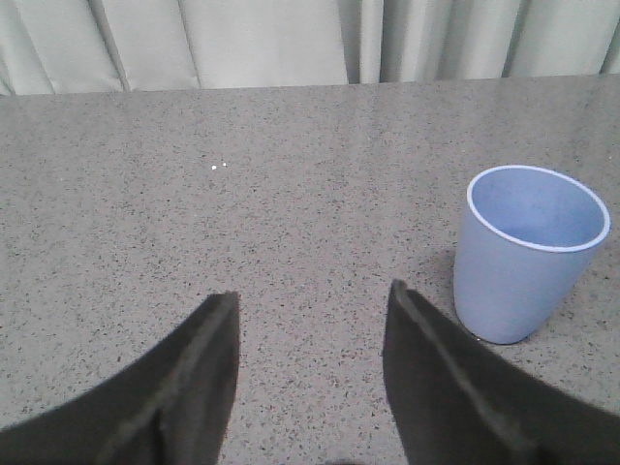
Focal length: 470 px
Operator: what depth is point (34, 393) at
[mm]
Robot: Approx. 301 millimetres
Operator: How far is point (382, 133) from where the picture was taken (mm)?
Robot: Approx. 539 millimetres
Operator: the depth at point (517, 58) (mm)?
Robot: Approx. 675 millimetres
